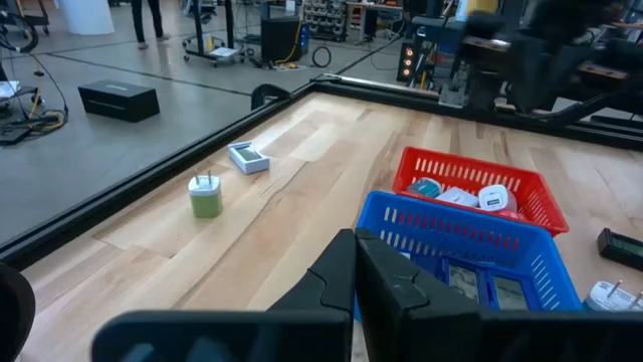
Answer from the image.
Q1. In standard image coordinates, where y grows downward, which of the dark rectangle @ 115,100 or the white charger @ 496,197 has the smaller y value?
A1. the dark rectangle

Q2. With the photo rotated by two full turns, is the dark rectangle to the left or right of the white charger?
A2. left

Q3. If I want a cropped picture showing the dark rectangle without the white charger, should I cut from the left or right side?
A3. right

Q4. Trimming one side off the image so that the blue tray @ 429,229 stays in, which side goes, the right or left?
A4. left

Q5. Suppose a robot drags the red tray @ 465,172 a little to the right. Relative to the image, is that toward the centre or away from the centre?
A5. away from the centre

